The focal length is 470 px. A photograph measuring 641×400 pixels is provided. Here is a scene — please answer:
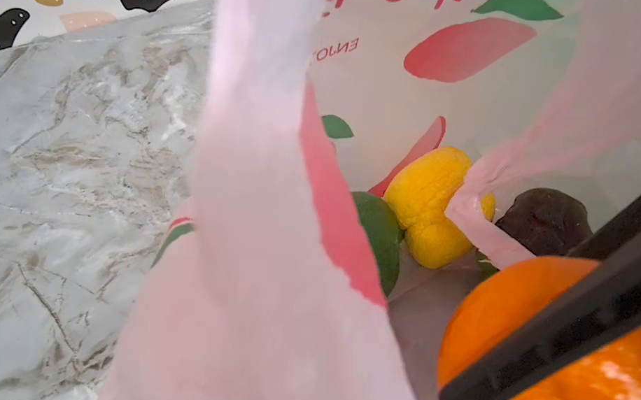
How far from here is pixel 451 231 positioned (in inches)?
11.00

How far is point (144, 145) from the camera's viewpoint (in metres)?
0.406

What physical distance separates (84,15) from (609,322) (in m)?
0.611

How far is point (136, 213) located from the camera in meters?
0.353

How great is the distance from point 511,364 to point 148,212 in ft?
1.014

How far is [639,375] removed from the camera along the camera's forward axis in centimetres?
9.1

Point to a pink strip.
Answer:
(264, 292)

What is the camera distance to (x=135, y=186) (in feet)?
1.224

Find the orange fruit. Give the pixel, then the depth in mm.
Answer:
[612,380], 91 mm

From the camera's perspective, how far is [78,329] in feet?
0.941

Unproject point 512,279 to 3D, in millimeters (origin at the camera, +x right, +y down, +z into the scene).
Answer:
(47, 19, 114)

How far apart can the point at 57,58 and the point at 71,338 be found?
32.0 centimetres

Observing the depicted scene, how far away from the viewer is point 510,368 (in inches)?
3.75

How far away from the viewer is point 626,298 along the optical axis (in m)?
0.077

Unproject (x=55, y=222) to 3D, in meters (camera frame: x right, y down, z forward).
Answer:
(-0.197, 0.018, 0.349)
